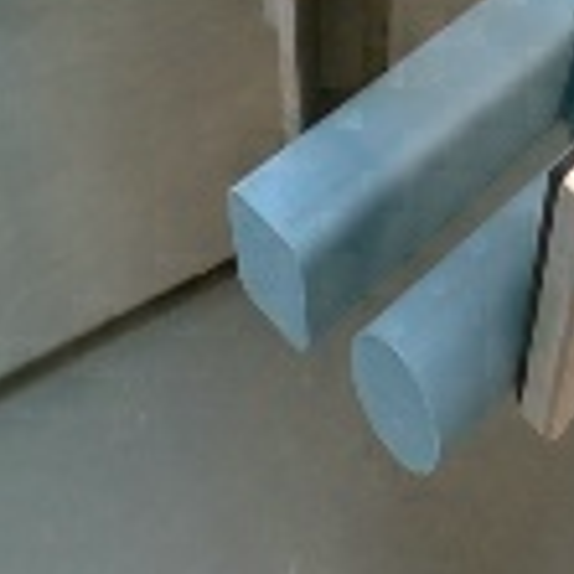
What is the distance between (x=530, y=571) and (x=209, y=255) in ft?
0.43

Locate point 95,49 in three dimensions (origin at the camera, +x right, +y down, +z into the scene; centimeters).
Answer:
(-5.9, -5.5, 27.0)

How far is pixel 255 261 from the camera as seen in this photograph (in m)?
0.15

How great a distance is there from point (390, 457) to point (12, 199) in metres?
0.13

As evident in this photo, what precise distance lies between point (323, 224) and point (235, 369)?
0.12 metres

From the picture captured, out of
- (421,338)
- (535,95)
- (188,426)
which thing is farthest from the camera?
(188,426)

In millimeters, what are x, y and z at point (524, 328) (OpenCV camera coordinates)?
(40, 5, 134)

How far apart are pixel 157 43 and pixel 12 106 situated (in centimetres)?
4.7

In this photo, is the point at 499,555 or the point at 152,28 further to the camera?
the point at 152,28

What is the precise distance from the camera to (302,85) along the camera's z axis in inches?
6.25

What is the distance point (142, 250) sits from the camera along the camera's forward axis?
0.27m

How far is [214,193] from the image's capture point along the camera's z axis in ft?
0.92

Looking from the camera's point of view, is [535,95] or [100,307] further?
[100,307]

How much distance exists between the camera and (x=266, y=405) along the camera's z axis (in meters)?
0.26

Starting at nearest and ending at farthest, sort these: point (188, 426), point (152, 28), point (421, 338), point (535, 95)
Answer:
1. point (421, 338)
2. point (535, 95)
3. point (188, 426)
4. point (152, 28)

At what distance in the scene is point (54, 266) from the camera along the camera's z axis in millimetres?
267

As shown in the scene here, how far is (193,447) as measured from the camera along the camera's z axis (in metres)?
0.25

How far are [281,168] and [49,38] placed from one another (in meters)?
0.14

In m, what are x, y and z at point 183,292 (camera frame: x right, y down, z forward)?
(-0.035, 0.002, 0.285)

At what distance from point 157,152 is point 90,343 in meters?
0.05

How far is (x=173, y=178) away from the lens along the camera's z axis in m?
0.28

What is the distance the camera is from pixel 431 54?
169 millimetres
